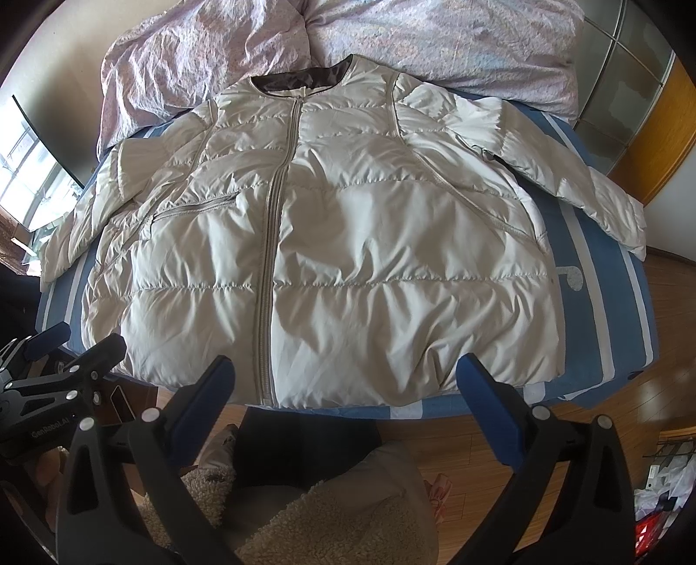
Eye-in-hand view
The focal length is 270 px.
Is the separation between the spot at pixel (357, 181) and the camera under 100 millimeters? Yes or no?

No.

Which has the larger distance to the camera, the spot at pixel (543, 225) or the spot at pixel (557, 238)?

The spot at pixel (557, 238).

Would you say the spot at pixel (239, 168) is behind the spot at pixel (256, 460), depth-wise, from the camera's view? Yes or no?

No.

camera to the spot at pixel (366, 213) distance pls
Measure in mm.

225 millimeters.

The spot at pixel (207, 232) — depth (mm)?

226 millimeters.

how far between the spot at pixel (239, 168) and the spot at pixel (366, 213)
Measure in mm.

147 millimeters.

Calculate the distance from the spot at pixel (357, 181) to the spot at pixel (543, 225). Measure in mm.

201 millimeters.

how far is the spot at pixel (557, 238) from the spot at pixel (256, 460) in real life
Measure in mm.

549 millimeters.

